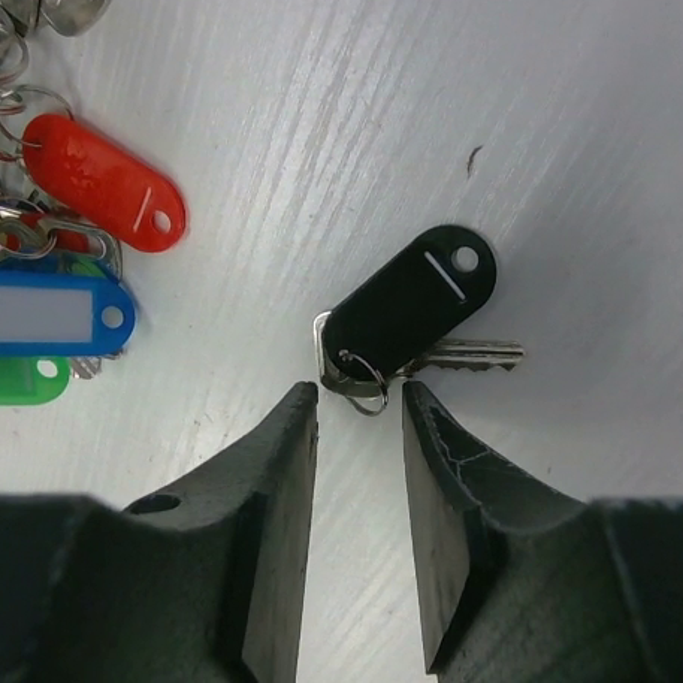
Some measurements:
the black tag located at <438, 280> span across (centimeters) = 2.1
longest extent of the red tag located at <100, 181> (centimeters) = 4.8
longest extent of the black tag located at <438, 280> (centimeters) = 4.7
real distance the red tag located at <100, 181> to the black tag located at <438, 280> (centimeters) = 9.1
